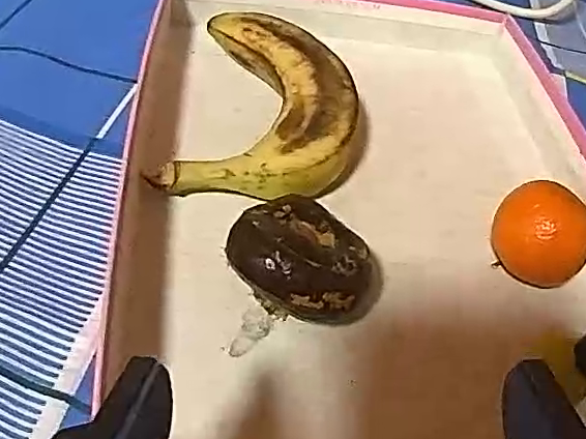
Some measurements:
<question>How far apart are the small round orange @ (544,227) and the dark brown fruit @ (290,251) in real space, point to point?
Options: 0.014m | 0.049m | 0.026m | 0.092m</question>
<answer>0.092m</answer>
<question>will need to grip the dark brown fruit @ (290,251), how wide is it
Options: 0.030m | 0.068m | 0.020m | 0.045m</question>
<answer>0.045m</answer>
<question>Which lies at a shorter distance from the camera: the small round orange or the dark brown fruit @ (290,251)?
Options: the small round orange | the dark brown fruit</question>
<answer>the dark brown fruit</answer>
